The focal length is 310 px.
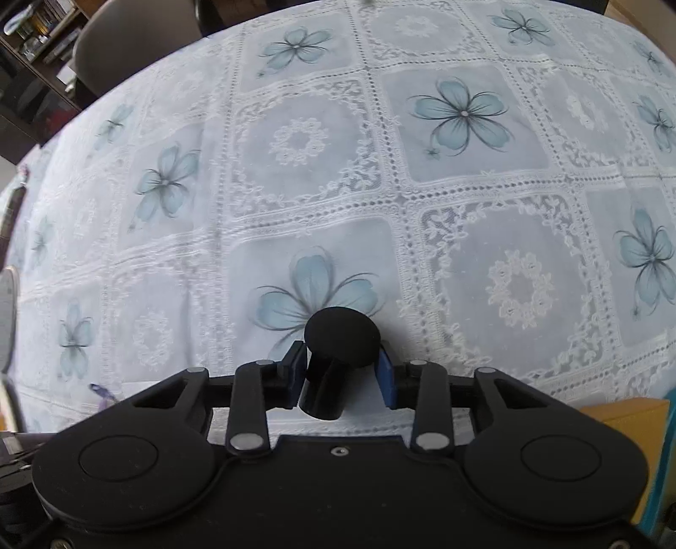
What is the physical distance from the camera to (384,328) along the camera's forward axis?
0.585 ft

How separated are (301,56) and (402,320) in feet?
0.855

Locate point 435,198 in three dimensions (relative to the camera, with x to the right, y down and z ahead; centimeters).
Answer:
(6.1, -5.0, 19.2)

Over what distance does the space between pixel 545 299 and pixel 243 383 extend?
6.79 inches

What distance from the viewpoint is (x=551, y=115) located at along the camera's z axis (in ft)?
0.629

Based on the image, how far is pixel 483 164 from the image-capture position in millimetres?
191

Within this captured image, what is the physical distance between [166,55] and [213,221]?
2.664 ft

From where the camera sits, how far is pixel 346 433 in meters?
0.166

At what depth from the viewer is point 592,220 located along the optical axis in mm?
167

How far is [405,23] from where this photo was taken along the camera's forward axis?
0.244 m

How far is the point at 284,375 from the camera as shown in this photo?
107mm

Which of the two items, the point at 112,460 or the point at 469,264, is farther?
the point at 469,264

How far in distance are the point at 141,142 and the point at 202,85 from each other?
89mm

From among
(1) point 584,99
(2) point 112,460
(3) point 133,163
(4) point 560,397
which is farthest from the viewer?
(3) point 133,163

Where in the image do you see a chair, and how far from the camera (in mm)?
(130,46), 577 mm

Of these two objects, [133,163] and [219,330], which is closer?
[219,330]

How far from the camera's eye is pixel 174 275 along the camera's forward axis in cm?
21.4

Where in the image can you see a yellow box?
(625,415)

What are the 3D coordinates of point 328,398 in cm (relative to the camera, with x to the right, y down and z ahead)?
(-0.6, 5.5, 13.5)
